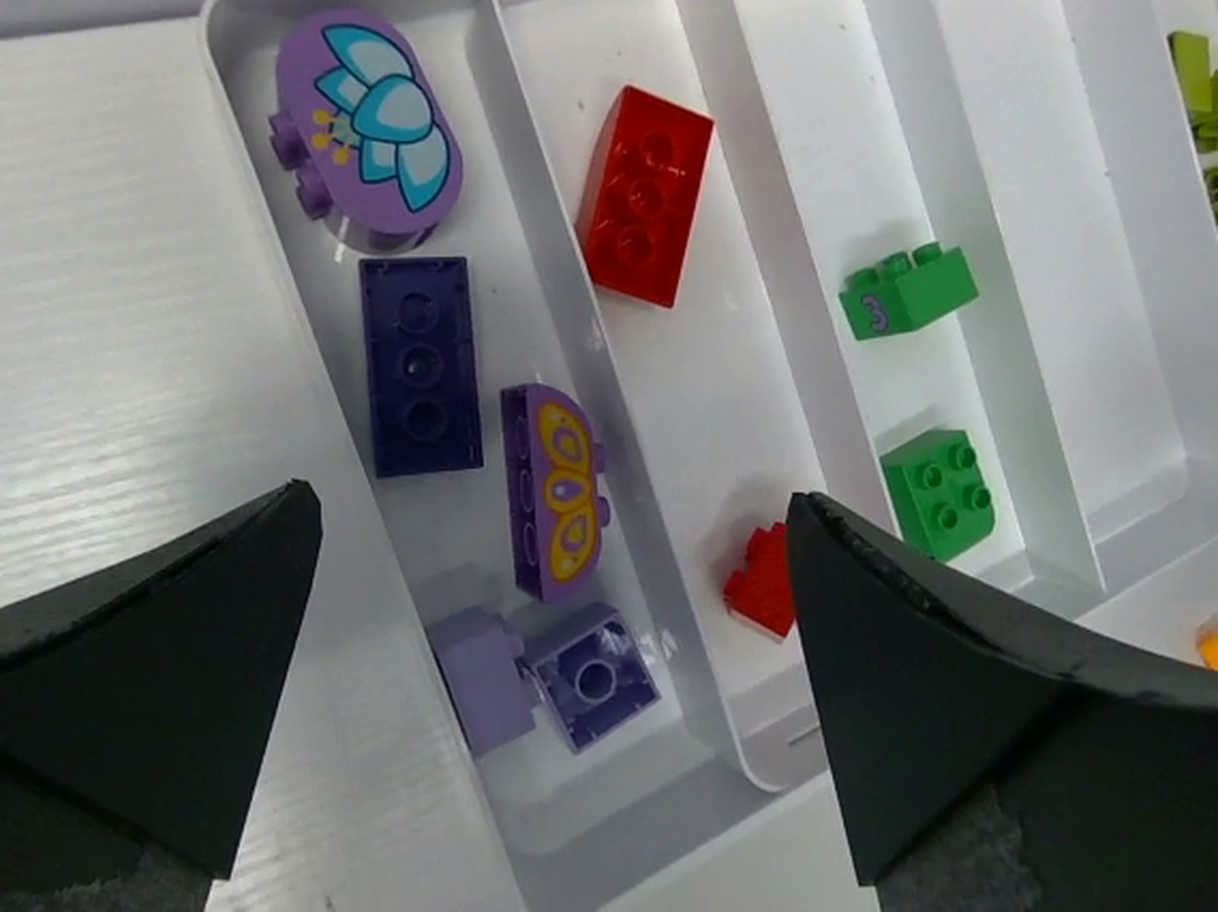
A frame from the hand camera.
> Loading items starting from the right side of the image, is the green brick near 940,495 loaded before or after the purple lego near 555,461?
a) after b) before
b
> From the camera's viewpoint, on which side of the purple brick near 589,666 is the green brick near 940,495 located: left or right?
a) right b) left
a
